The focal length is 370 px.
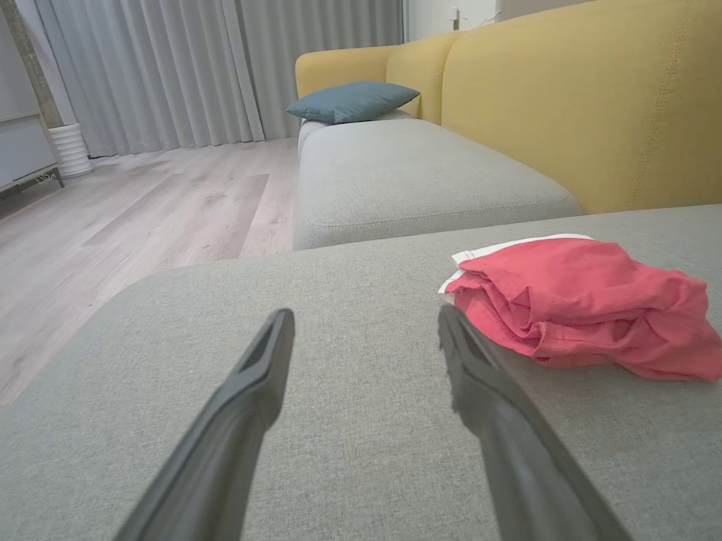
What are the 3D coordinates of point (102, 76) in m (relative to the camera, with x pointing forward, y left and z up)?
(3.235, 2.280, 1.720)

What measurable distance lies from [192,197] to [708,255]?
219.1 cm

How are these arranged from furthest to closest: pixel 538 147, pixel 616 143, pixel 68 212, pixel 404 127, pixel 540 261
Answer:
pixel 68 212 → pixel 404 127 → pixel 538 147 → pixel 616 143 → pixel 540 261

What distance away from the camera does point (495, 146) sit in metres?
1.114

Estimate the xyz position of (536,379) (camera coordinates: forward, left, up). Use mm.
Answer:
(253, -124, -77)

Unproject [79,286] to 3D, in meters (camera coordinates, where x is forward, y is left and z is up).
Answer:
(1.253, 0.976, -0.056)

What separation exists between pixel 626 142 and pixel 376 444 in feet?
2.316

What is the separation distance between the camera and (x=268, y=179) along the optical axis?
2.322 metres

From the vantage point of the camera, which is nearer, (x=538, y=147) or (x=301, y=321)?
(x=301, y=321)

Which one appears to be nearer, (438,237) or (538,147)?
(438,237)

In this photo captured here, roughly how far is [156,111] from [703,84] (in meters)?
3.938

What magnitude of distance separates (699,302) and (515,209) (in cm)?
49.5

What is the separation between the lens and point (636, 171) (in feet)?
2.105

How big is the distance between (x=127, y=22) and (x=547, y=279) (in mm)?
4088

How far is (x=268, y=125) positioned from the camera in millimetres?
3629

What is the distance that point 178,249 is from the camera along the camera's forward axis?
145.2 cm

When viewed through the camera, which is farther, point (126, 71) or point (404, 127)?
point (126, 71)

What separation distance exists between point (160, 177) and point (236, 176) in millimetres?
605

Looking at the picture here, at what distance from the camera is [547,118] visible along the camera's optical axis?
0.855 meters

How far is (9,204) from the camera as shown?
2267mm

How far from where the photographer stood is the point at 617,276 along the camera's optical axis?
0.832ft

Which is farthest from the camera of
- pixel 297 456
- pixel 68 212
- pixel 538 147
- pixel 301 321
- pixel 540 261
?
pixel 68 212

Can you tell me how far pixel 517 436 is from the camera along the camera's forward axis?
63 mm
